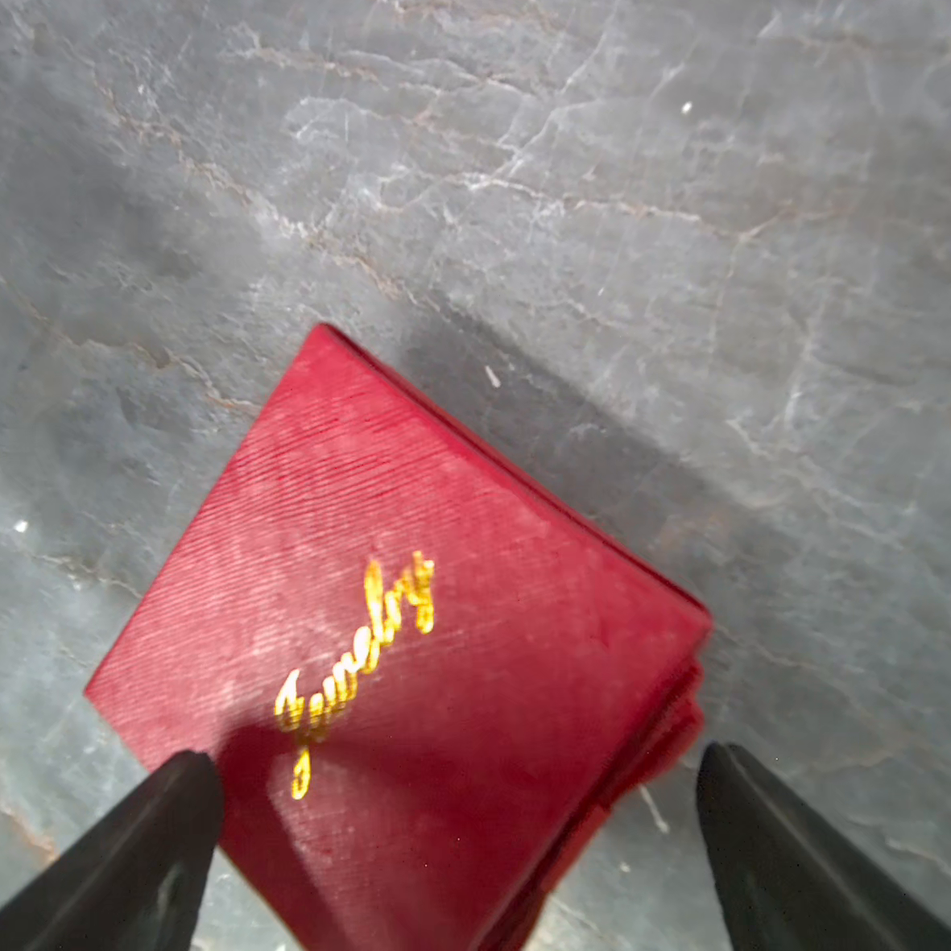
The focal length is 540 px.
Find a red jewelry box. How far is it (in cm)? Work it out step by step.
Position in the image: (421, 657)
Endpoints: (184, 534), (587, 839)
Apparent size = √((587 − 184)² + (839 − 534)²) = 505 px
Physical size ≈ 8.6 cm
Depth = focal length × physical size / apparent size = 540 × 8.6 / 505 = 9.2 cm
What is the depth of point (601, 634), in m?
0.084
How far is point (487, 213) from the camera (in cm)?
13.2
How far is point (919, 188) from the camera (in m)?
0.111
